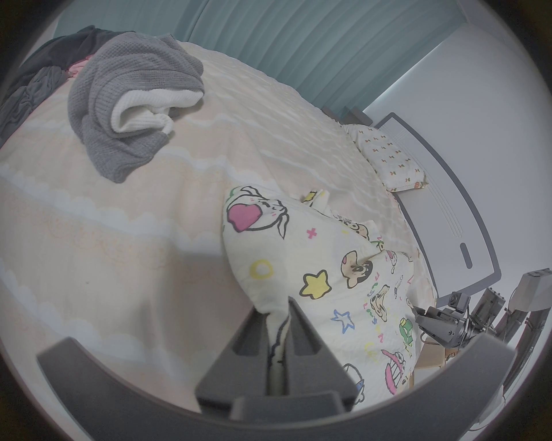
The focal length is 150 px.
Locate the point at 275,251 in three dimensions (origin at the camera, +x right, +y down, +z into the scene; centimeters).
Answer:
(0.0, 1.7, 8.1)

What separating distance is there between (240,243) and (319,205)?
0.331 feet

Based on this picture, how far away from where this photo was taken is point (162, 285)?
0.237 feet

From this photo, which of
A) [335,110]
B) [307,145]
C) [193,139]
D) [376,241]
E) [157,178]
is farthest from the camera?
[335,110]

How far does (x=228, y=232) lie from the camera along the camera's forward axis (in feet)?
0.290

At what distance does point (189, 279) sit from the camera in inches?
3.25

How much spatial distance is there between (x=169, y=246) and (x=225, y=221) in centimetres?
4.2

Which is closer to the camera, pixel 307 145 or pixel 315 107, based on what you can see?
pixel 307 145

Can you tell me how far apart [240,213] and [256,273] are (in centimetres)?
3.7

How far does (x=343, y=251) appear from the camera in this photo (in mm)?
111

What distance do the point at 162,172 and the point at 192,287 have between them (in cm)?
9.7

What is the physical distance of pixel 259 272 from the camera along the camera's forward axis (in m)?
0.074

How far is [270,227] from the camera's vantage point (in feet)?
0.273

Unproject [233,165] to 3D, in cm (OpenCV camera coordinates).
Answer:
(-4.3, -5.6, 14.4)

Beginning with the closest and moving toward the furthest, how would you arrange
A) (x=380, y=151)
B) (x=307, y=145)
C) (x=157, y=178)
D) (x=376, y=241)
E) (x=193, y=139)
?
(x=157, y=178) < (x=193, y=139) < (x=376, y=241) < (x=307, y=145) < (x=380, y=151)

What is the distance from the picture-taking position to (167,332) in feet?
0.200

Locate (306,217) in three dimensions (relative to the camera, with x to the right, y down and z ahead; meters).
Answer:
(0.021, -0.002, 0.098)

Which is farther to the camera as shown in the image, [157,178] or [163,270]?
[157,178]

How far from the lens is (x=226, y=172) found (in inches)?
5.38

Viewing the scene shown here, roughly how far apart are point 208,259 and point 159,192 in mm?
66

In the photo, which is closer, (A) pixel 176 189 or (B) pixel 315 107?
(A) pixel 176 189

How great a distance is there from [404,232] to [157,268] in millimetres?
804

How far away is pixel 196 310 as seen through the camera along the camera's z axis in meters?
0.076
